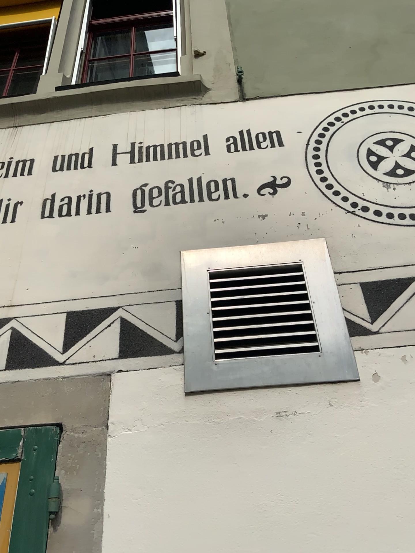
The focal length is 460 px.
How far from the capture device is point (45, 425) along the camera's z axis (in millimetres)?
1485

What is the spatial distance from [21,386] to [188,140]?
126 cm

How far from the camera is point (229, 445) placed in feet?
4.58

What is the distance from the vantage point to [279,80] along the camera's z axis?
90.6 inches

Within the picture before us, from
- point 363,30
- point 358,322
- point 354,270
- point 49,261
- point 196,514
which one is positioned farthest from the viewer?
point 363,30

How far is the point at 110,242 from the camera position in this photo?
1840 millimetres

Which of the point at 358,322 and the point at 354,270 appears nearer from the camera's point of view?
the point at 358,322

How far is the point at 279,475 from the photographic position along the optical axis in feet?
4.40

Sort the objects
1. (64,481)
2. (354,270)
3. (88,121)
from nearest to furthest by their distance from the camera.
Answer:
(64,481) < (354,270) < (88,121)

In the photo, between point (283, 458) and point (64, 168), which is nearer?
point (283, 458)

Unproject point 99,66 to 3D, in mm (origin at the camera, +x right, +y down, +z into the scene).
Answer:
(-699, -1331, 3012)

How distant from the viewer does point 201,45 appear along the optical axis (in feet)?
8.29

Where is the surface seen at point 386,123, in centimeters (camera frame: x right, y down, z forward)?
(81, -66, 207)

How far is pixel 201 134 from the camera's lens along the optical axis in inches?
84.1

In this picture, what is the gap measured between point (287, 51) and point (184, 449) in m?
2.03

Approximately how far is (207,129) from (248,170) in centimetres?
33

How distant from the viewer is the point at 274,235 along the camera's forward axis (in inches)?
71.1

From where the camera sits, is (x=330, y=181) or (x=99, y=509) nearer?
(x=99, y=509)

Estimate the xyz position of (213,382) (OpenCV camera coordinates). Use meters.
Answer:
(0.02, 0.36, 1.49)

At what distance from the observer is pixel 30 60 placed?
10.4ft

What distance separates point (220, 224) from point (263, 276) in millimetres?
285

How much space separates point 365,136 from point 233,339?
1.11 meters

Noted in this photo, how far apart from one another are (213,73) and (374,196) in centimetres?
109
